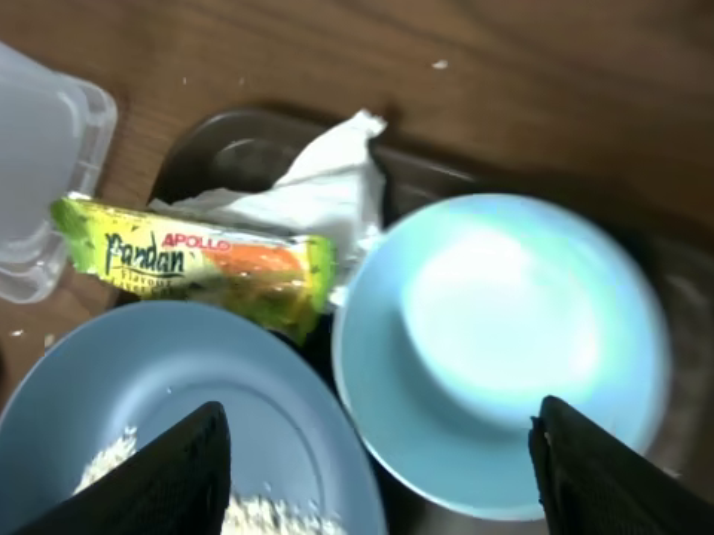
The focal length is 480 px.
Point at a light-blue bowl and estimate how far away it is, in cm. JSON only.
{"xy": [502, 314], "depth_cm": 22.5}
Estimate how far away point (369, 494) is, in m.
0.187
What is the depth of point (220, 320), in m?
0.211
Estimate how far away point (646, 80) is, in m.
0.227
